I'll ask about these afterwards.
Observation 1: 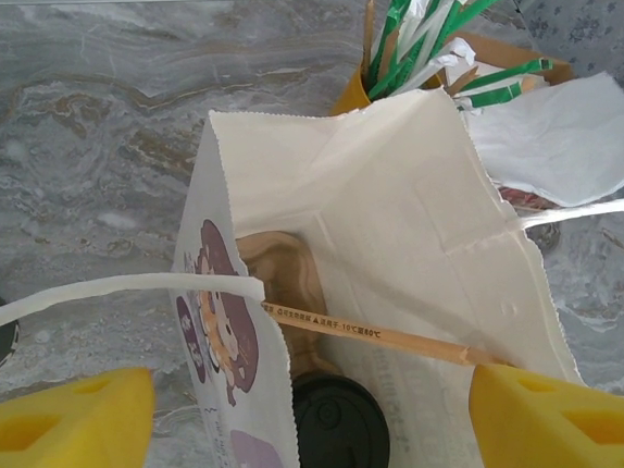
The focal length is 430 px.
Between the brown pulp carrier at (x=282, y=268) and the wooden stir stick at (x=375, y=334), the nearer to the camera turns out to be the wooden stir stick.
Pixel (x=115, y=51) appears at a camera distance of 44.4 cm.
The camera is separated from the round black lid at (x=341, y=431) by 26.7 cm.
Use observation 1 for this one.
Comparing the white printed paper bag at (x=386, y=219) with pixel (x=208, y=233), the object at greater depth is the white printed paper bag at (x=386, y=219).
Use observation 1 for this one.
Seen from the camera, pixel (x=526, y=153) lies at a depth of 55.0 cm.
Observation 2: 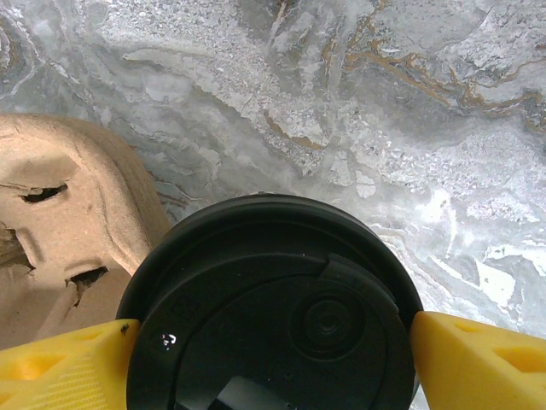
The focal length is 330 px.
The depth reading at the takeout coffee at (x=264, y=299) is 7.9 cm.
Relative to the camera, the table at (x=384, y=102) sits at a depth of 18.9 cm.
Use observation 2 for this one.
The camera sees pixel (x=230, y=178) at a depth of 19.3 cm.
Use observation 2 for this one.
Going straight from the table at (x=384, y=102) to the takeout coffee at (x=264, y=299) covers 15.1 cm.
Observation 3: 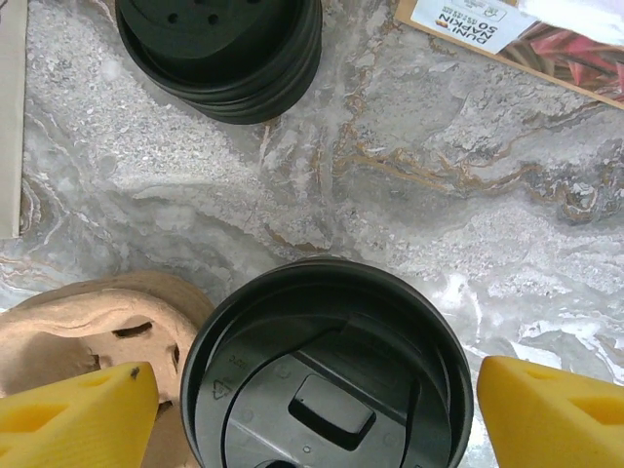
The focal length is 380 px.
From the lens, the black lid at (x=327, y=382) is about 9.4 cm away.
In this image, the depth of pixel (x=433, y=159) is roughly 21.7 cm.
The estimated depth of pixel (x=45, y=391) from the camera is 7.5 cm.
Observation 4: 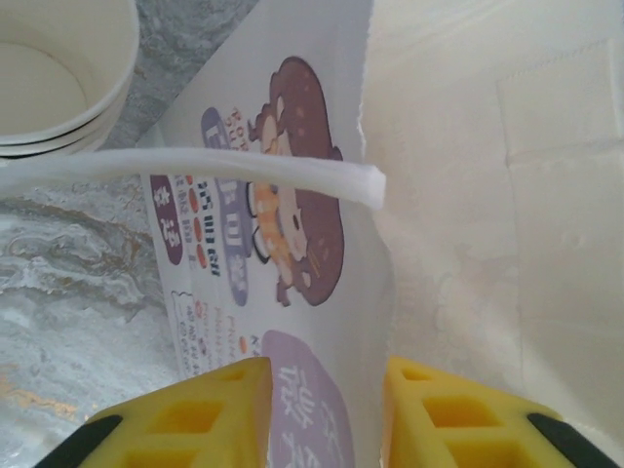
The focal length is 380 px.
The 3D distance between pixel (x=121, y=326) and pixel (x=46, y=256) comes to 7.2 cm.
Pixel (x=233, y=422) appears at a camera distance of 6.2 cm.
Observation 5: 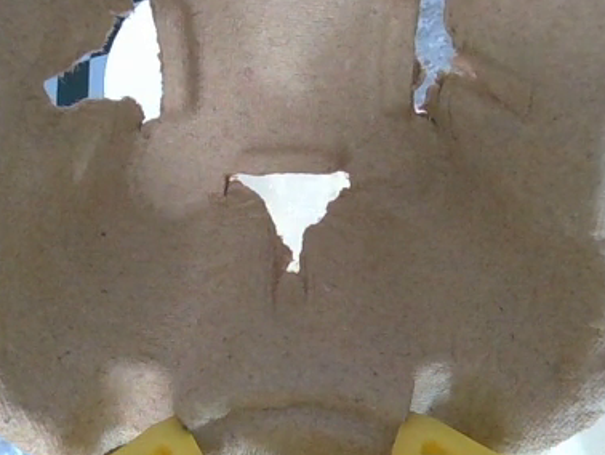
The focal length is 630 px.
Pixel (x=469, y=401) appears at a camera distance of 9.3 cm.
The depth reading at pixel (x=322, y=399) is 8.9 cm.
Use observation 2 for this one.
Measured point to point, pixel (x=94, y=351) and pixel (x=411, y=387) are 8.0 cm apart.
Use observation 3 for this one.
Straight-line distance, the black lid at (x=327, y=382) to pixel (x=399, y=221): 14.2 cm.
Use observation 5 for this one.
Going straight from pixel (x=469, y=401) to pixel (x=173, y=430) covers 4.3 cm.
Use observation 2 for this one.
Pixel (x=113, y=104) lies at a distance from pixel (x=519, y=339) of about 19.8 cm.
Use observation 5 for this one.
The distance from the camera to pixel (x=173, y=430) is 8.6 cm.
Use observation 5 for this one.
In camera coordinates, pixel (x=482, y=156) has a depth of 10.4 cm.
